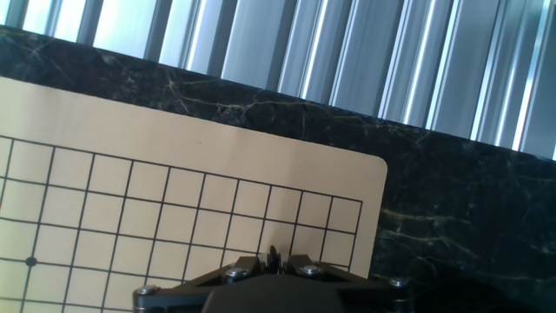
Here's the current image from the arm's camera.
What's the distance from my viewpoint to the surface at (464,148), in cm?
29.8
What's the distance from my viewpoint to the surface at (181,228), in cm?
25.6
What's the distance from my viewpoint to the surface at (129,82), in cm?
24.7
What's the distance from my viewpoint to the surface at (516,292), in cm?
31.2
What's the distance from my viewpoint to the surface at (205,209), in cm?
25.8
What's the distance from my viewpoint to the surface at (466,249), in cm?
30.1
